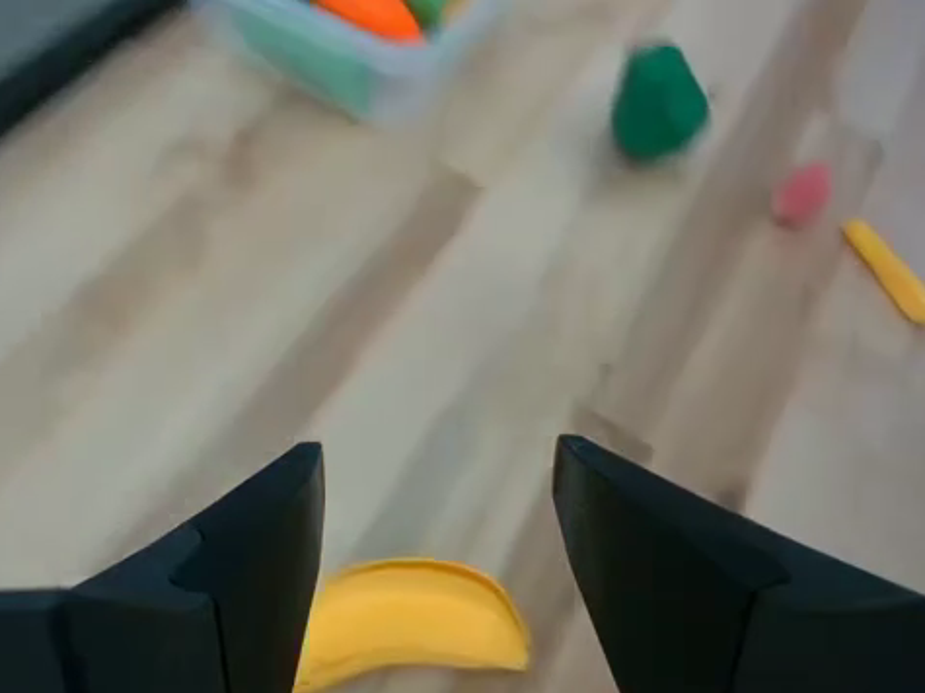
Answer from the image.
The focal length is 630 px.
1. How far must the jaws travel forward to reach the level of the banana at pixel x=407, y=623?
7.7cm
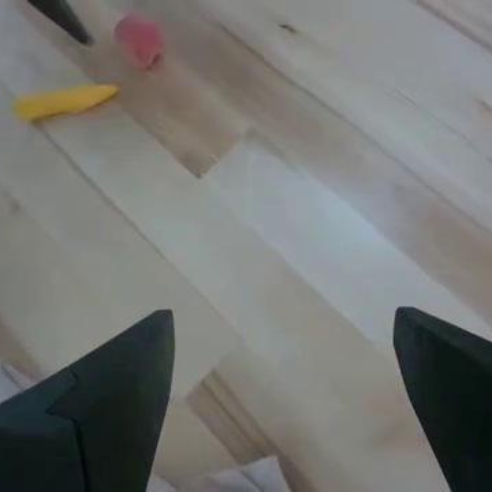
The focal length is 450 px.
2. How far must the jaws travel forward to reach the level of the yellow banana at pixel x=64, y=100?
19.2cm
